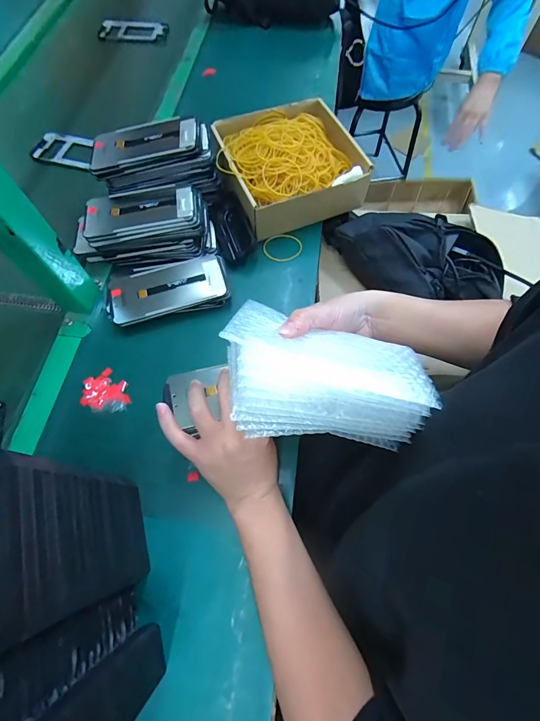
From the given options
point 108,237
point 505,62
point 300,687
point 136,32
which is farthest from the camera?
point 505,62

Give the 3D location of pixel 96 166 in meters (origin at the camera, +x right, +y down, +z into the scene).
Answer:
(-0.253, -0.283, 0.497)

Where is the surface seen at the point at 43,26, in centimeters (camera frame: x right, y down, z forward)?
(-57.8, -85.0, 86.9)

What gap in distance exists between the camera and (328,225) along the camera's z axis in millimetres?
568

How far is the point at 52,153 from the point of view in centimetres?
63.7

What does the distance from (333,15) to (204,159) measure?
0.644 metres

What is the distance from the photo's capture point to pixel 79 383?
0.445 metres

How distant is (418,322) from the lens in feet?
1.267

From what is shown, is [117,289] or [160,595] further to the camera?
[117,289]

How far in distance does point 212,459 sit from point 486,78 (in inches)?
46.48

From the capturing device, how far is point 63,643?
228 millimetres

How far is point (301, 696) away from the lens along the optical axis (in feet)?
0.886

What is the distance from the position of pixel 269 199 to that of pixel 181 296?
0.191m

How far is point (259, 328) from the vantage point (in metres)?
0.311

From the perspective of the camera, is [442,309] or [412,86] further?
[412,86]

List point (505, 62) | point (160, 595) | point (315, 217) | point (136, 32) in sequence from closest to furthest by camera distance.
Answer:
point (160, 595)
point (315, 217)
point (136, 32)
point (505, 62)

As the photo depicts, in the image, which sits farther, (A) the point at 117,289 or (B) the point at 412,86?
(B) the point at 412,86

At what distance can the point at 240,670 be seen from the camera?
1.071ft

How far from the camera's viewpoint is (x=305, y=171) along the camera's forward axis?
1.625 ft

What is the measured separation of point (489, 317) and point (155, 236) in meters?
0.439

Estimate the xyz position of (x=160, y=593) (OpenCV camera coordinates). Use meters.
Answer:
(-0.114, 0.242, 0.355)

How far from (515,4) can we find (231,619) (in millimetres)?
1420

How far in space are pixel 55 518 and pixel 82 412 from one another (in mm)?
223
